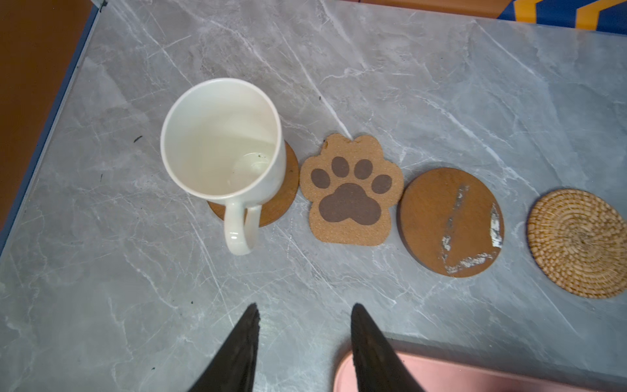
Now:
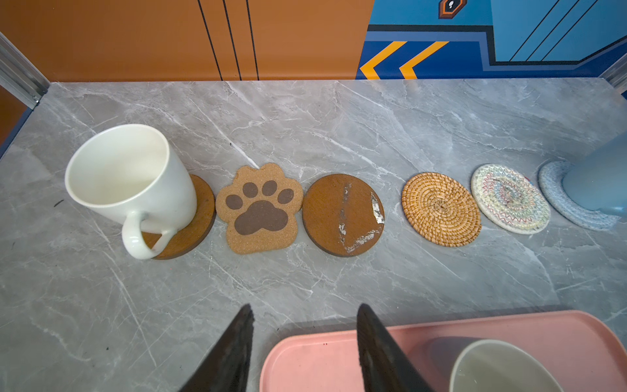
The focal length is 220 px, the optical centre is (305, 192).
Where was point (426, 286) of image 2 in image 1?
[531, 333]
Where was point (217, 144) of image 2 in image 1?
[304, 95]
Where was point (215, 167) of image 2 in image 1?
[300, 126]
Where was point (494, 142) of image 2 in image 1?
out of view
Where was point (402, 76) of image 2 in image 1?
[572, 23]
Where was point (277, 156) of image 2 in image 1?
[376, 126]
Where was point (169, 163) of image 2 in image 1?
[280, 149]
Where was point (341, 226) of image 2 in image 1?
[445, 239]
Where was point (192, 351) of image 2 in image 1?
[269, 328]
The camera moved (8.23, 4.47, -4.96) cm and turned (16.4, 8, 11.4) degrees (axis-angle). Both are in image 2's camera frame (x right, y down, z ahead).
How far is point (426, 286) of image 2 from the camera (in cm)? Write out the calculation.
In image 1: (531, 333)
Lens distortion: small, but non-square pixels can throw off triangulation
Depth ≈ 26.4 cm
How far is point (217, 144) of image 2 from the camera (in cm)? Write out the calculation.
In image 1: (304, 95)
Lens distortion: small, but non-square pixels can throw off triangulation
Depth ≈ 34.8 cm
